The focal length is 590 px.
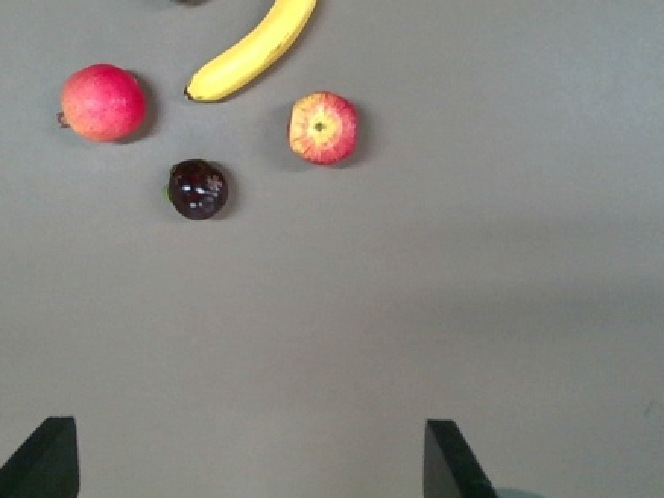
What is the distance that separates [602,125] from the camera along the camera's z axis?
1.964 feet

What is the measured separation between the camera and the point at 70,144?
1.991 feet

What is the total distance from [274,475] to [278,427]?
0.058 metres

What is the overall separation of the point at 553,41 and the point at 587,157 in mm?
119

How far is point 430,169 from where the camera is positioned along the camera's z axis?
23.94 inches

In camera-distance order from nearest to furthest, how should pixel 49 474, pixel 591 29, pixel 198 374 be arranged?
pixel 49 474 < pixel 591 29 < pixel 198 374

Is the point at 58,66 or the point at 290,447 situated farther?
the point at 290,447

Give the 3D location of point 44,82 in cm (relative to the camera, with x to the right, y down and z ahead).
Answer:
(-30.5, -17.7, 59.6)

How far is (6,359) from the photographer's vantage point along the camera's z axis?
644 mm

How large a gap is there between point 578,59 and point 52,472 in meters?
0.600

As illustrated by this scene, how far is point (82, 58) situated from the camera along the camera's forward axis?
0.593 meters

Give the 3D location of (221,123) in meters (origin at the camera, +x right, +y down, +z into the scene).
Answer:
(-0.116, -0.131, 0.603)

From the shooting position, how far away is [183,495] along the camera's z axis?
667 mm

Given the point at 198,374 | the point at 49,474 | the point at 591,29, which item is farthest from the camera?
the point at 198,374

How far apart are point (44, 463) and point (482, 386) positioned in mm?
570

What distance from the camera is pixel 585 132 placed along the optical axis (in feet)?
1.968

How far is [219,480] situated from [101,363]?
0.615 ft

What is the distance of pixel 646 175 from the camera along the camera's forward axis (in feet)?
1.984

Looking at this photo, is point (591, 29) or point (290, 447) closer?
point (591, 29)

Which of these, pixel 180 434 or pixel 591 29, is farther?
pixel 180 434

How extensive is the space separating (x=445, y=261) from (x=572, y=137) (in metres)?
0.176

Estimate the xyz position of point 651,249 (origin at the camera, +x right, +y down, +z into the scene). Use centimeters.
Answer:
(32.0, 0.0, 61.7)

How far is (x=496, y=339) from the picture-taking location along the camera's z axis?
2.081 feet
